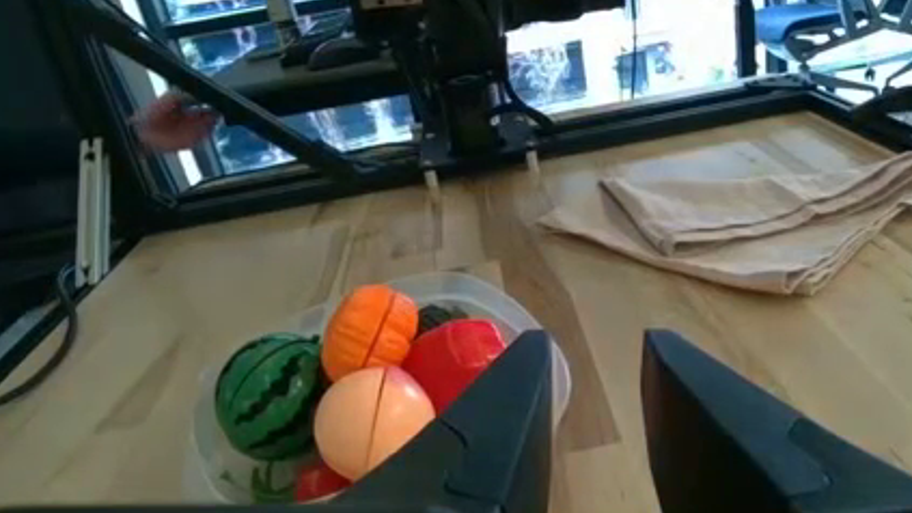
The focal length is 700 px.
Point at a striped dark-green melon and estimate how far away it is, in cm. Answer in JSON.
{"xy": [270, 386], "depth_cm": 31.5}
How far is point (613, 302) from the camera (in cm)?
45.2
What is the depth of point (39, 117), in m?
0.786
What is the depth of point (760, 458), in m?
0.065
